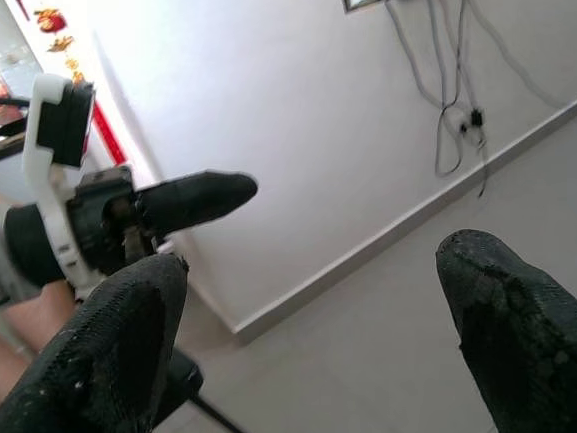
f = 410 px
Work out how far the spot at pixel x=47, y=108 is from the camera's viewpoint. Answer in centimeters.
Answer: 20.0cm
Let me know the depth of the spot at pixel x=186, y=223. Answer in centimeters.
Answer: 24.7cm
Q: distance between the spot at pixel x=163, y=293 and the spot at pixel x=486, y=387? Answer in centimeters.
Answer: 6.8cm
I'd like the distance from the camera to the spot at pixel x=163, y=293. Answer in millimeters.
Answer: 82mm
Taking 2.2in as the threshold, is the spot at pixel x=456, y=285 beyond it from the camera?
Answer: Yep
